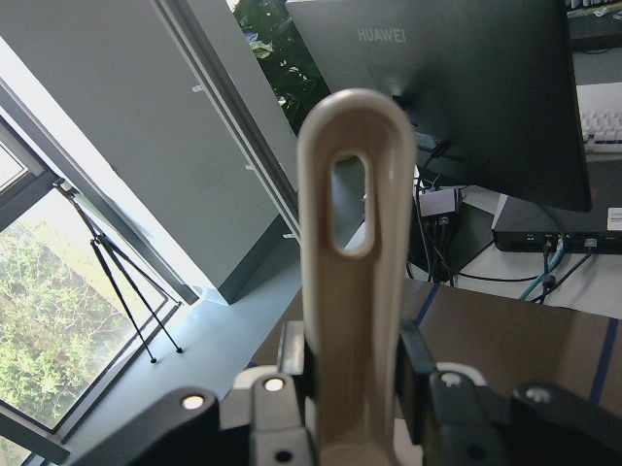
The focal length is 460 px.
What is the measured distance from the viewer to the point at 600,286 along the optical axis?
0.660 metres

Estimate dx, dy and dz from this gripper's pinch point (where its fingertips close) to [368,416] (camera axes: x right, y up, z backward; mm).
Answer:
(6, -27, -3)

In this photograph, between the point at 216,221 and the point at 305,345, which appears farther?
the point at 216,221

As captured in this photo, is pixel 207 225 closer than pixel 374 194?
No

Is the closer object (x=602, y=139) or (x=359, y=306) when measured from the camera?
(x=359, y=306)

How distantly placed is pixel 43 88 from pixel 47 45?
130 millimetres

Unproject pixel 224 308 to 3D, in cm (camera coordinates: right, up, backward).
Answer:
(-43.0, -34.9, -206.7)

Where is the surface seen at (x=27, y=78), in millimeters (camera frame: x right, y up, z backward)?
(-884, 467, -1373)

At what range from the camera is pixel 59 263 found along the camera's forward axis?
1825mm

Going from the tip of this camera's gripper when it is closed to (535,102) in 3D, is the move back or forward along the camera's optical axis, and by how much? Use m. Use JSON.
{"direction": "forward", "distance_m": 0.350}

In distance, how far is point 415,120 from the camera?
0.732 metres

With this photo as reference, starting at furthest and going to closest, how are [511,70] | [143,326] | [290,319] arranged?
[143,326] → [290,319] → [511,70]

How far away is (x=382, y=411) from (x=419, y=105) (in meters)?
0.605

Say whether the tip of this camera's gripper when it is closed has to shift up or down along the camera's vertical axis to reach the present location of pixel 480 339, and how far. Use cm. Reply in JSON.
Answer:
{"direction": "down", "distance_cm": 10.6}

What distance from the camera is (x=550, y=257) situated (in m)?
0.715

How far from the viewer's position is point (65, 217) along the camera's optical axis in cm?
181.0

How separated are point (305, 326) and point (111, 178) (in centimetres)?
168.7

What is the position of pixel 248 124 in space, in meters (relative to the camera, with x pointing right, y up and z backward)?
(-0.102, 0.154, -0.656)

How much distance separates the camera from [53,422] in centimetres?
190.8

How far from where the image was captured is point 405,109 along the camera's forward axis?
72.4 centimetres

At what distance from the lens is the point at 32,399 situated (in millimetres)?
1836

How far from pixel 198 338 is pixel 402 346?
6.514 feet

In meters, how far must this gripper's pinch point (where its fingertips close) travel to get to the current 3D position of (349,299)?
0.022

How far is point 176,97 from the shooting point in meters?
1.705

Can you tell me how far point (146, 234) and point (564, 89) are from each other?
69.12 inches

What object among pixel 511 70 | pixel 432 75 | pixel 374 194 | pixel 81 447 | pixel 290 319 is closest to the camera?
pixel 374 194

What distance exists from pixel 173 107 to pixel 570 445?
1790 mm
